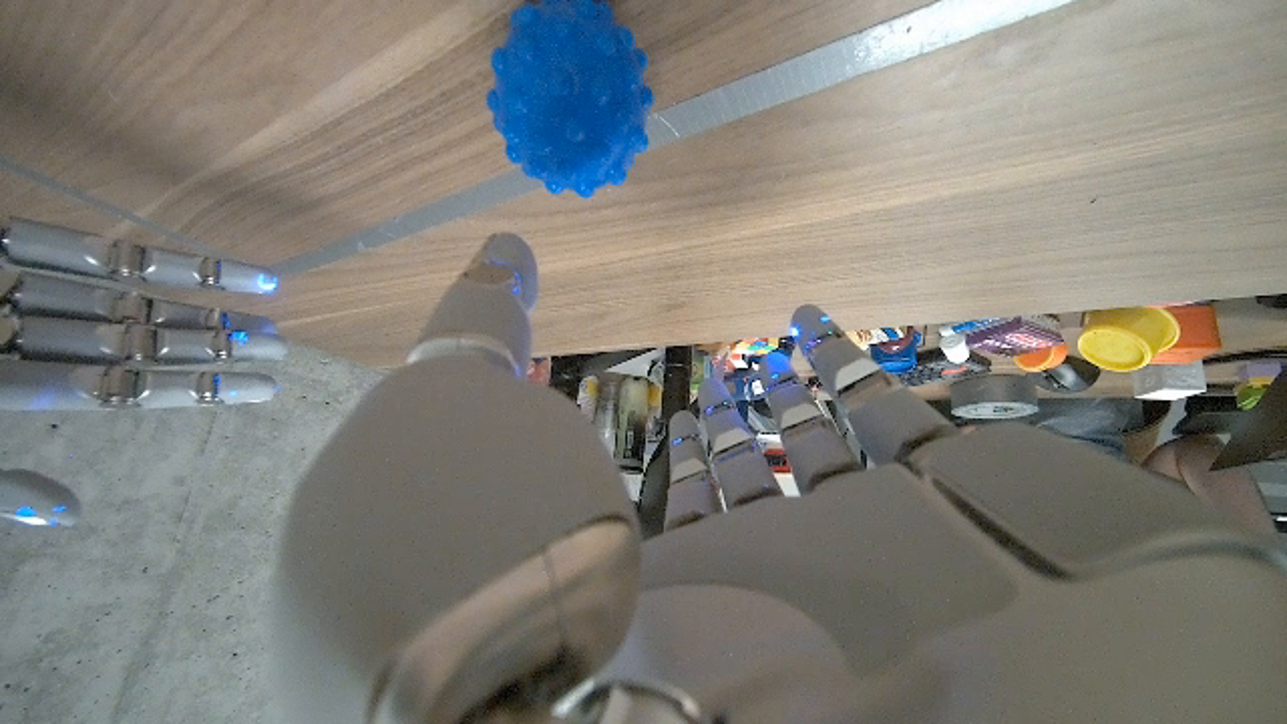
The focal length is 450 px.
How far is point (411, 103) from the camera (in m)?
0.24
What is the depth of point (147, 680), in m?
0.57
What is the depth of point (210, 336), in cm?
23.7
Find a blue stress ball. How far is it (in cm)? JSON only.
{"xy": [570, 99], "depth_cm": 16.4}
